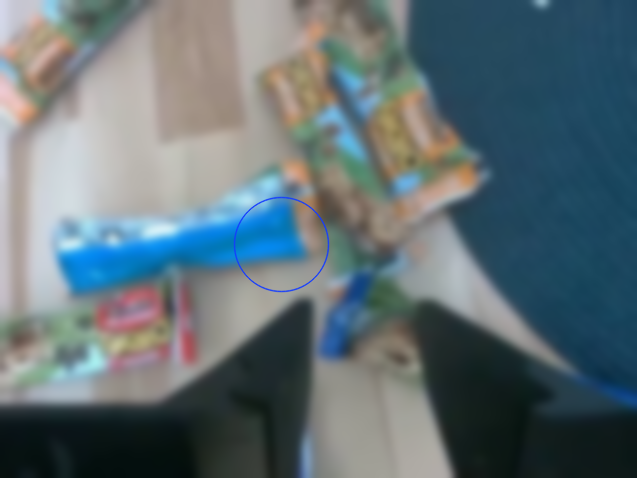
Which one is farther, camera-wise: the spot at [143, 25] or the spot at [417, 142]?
The spot at [143, 25]
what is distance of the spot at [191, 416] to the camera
4 centimeters
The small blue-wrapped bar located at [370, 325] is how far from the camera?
17 centimeters
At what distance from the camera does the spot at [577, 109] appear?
19 centimeters
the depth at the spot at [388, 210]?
18 centimeters
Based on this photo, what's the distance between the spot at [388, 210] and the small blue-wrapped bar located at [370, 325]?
5 centimeters
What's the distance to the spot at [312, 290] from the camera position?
19 centimeters
